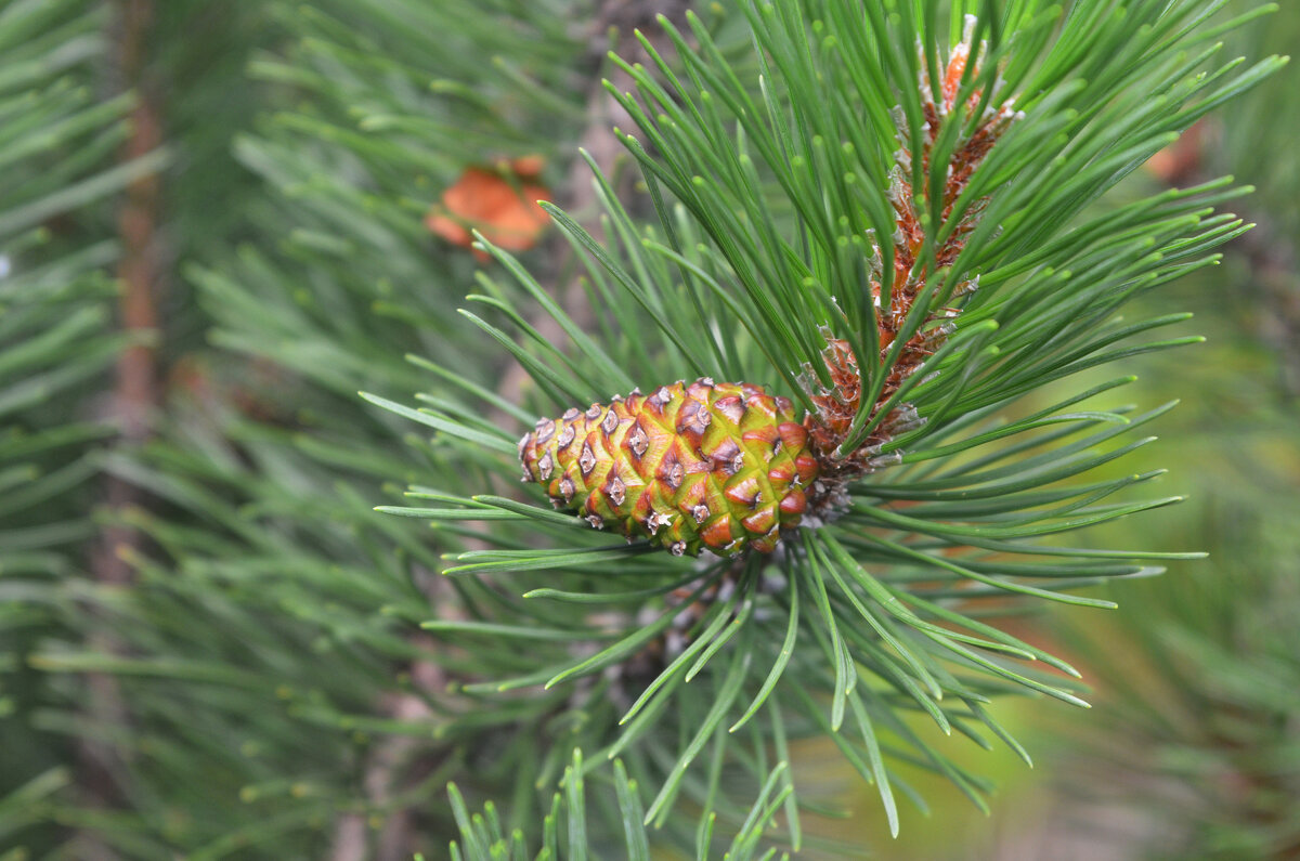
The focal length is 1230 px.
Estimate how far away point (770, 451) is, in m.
0.160
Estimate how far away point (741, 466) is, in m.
0.158
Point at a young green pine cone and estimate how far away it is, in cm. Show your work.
Position in the image: (680, 466)
Edge pixels: (519, 458), (815, 473)
Span in pixels = sqrt((815 - 519)^2 + (473 - 458)^2) = 296 px
Real span ≈ 3.8 cm
Depth = focal length * real span / span in pixels = 1230 * 3.8 / 296 = 15.8 cm
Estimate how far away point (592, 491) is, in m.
0.156
